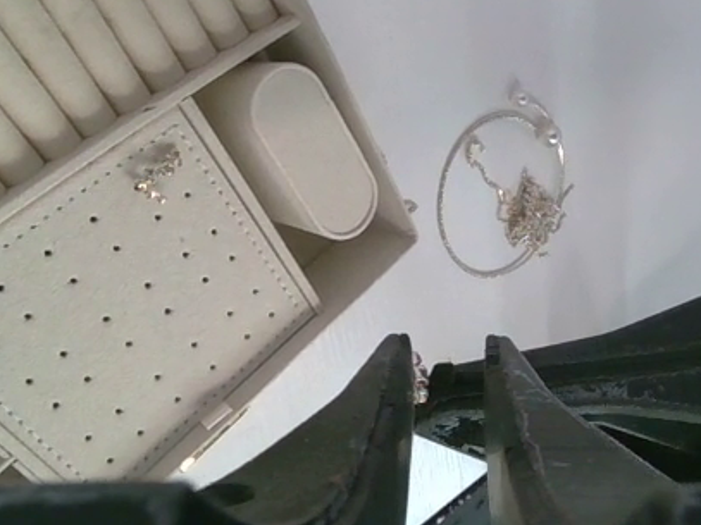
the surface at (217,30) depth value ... 25.7 centimeters.
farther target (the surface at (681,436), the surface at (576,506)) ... The surface at (681,436).
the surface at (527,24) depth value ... 44.5 centimeters.
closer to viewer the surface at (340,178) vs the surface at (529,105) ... The surface at (340,178).
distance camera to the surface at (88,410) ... 25.4 centimeters.
